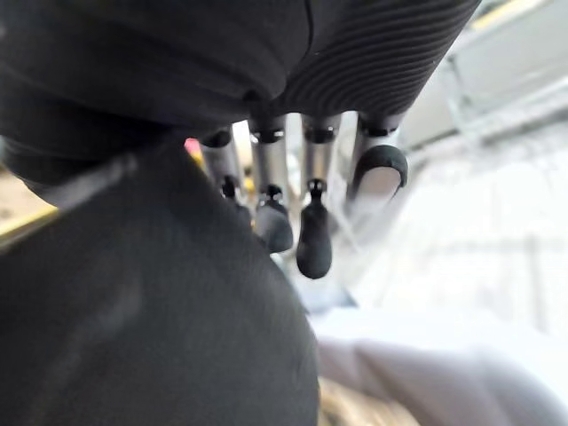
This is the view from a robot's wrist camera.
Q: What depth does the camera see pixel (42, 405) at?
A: 4.7 cm
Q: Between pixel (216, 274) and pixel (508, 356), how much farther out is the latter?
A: 6.7 cm
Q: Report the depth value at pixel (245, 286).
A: 6.1 cm
